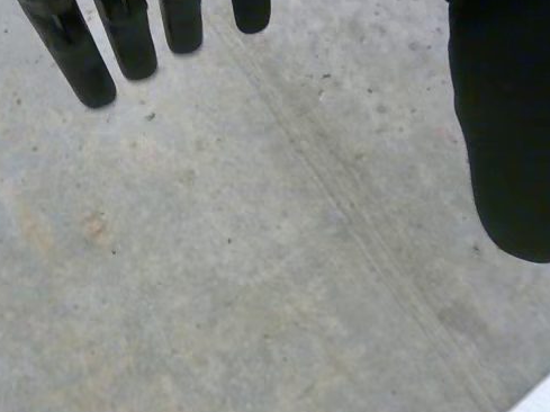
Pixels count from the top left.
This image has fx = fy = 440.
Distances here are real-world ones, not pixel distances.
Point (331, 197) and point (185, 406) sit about 27.1 centimetres from each other.
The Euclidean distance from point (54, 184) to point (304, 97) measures 30.3 centimetres.
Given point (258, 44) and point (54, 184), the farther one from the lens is point (258, 44).
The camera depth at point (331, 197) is 51.2 centimetres.
